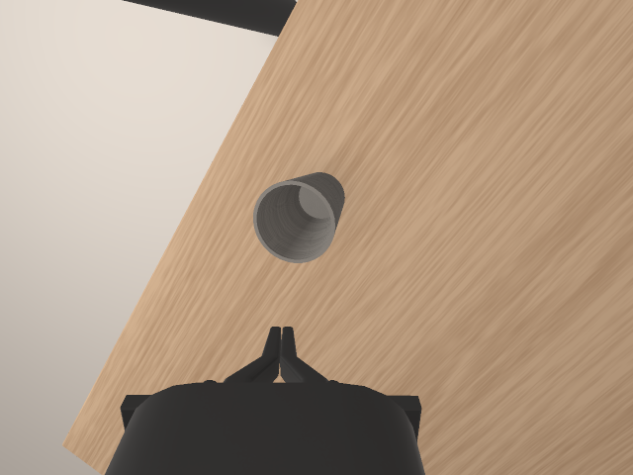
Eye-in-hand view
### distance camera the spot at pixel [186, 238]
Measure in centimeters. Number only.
48.6

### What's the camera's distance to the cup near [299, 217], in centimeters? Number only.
42.5

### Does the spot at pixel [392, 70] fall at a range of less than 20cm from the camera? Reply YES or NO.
NO

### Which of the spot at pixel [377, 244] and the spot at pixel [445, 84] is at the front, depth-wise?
spot at pixel [445, 84]

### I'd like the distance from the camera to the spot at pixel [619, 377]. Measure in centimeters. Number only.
41.7

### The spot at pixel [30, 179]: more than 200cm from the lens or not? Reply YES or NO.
NO

